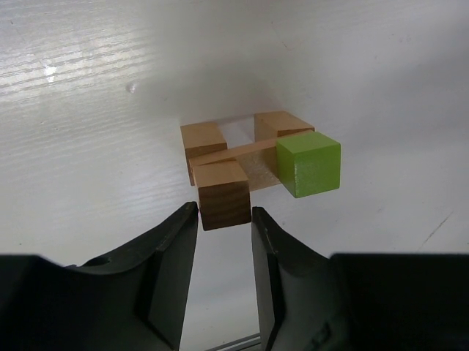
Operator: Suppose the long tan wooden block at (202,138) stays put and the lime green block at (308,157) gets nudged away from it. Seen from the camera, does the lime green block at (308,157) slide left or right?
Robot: Right.
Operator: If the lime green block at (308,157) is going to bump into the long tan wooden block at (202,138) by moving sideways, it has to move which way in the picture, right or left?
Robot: Left.
